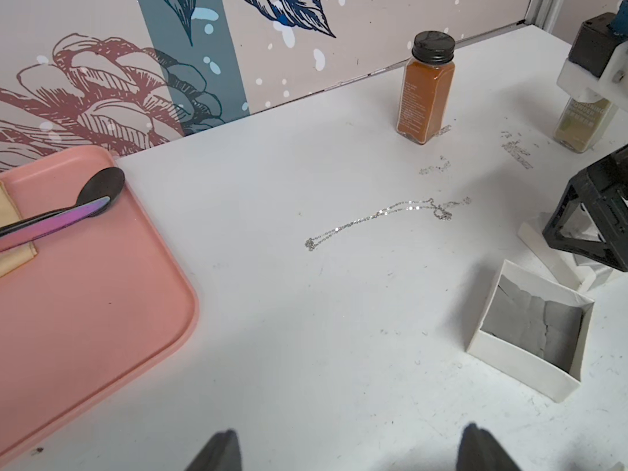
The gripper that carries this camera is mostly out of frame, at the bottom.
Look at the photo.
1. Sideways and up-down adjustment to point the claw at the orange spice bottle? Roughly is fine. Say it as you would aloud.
right: eight centimetres, up: four centimetres
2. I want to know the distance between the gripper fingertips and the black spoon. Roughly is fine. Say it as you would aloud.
thirty-eight centimetres
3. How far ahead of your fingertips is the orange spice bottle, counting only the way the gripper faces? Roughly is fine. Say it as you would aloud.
thirty-six centimetres
